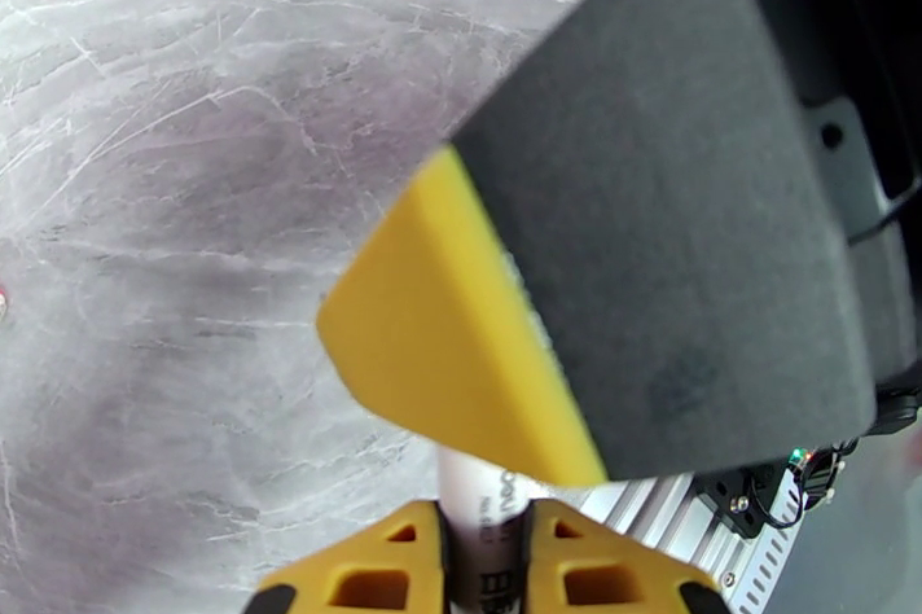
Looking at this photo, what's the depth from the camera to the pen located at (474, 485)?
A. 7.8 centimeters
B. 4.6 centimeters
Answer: A
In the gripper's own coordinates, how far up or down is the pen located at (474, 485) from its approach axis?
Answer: 1.7 centimeters up.
